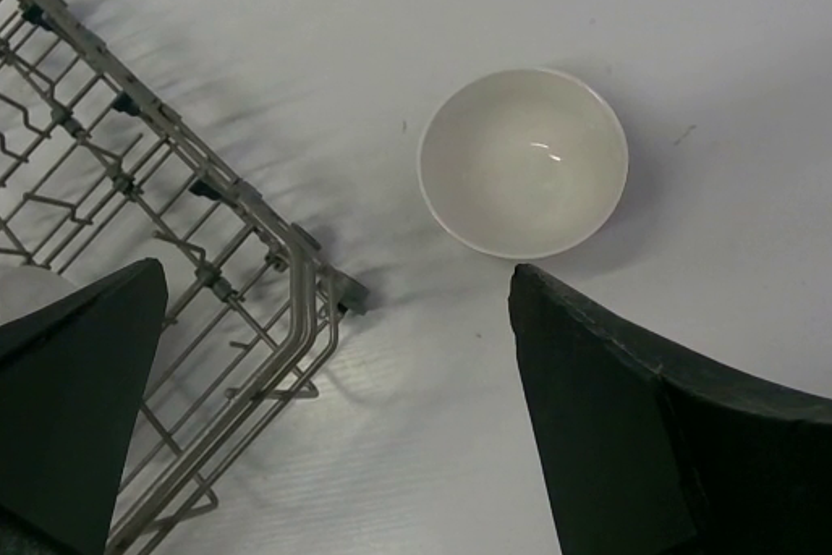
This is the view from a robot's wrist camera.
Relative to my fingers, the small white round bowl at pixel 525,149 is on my right.
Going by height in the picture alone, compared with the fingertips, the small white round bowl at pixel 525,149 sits higher.
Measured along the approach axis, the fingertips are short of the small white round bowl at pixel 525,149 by 212 millimeters.
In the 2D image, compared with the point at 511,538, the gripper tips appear higher.
